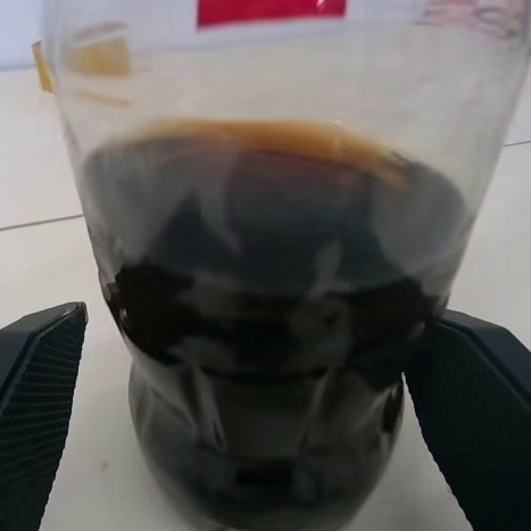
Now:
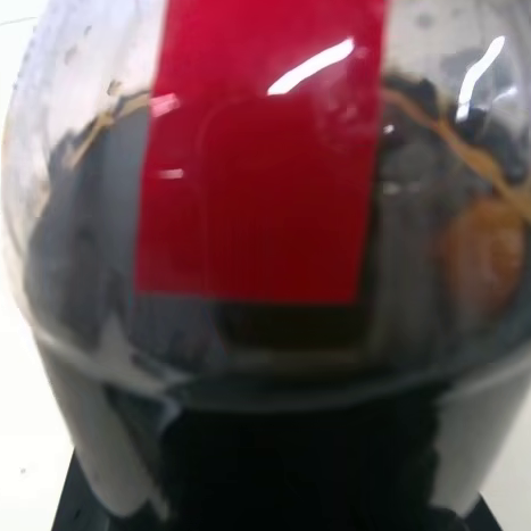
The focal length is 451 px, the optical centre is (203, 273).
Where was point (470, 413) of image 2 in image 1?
out of view
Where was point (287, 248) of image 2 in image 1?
out of view
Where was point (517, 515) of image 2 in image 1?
out of view
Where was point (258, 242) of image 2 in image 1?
out of view
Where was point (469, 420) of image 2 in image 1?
out of view
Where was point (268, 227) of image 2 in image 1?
out of view
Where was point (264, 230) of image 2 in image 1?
out of view
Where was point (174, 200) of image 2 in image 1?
out of view
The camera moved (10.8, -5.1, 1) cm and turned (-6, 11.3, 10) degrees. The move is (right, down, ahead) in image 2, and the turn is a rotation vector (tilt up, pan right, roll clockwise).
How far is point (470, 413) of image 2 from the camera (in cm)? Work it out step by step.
In image 1: out of view, so can't triangulate
Depth by eye ~ 11.4 cm
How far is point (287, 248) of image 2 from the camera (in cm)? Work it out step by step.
In image 1: out of view, so can't triangulate
Depth by eye ~ 13.3 cm
